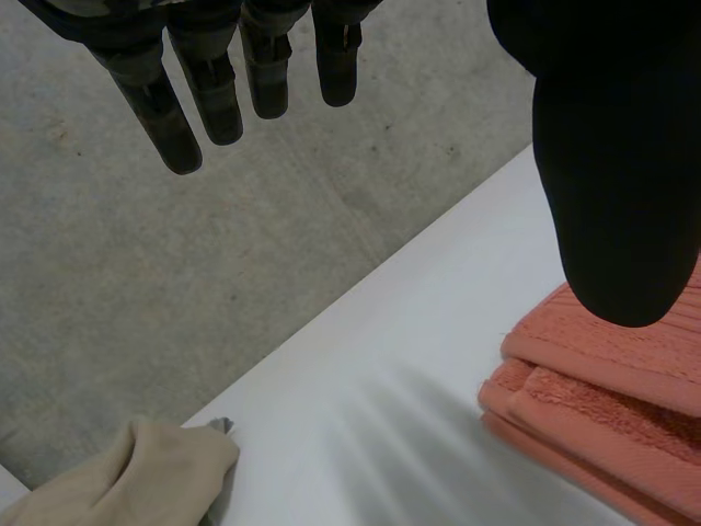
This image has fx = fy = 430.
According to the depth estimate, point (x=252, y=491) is 34.0 cm from the camera.
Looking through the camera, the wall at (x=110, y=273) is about 57.8 cm away.
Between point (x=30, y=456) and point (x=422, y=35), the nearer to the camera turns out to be point (x=30, y=456).
